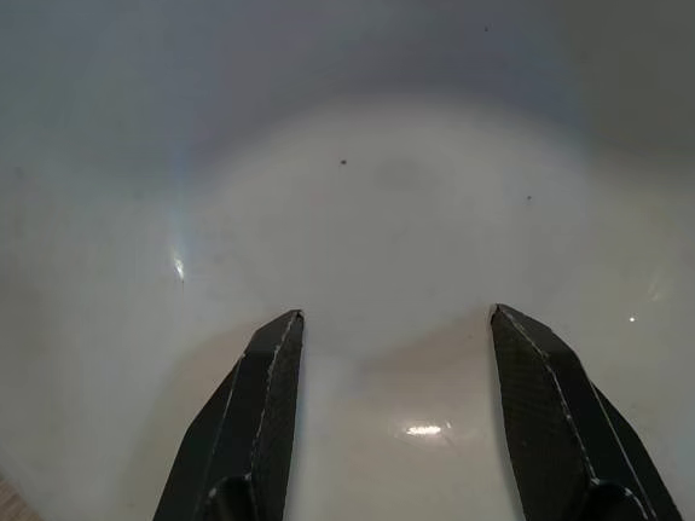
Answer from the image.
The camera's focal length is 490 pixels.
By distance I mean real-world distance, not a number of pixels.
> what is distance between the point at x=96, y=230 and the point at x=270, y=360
About 1.9in.
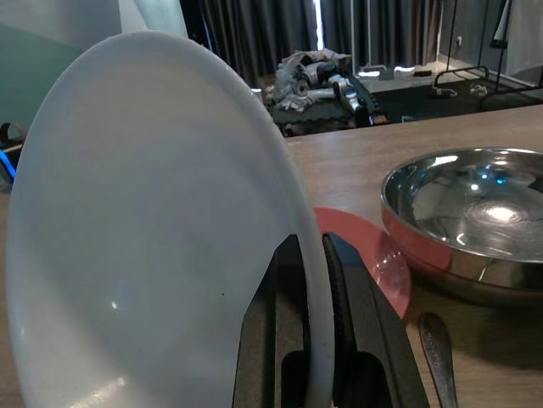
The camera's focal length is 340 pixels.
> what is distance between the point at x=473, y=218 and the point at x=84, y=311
About 11.7in.
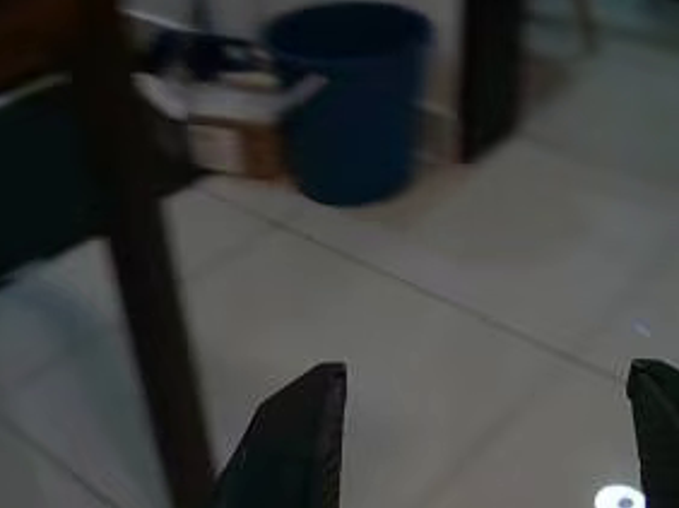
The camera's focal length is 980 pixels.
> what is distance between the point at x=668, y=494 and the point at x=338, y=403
About 1.4in.
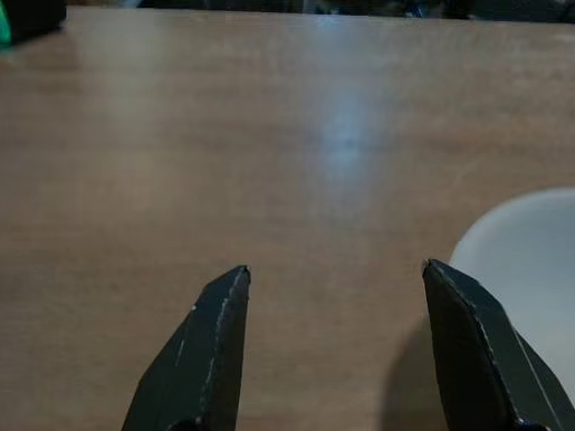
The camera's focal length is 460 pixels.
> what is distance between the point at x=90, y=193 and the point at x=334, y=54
About 9.1in.
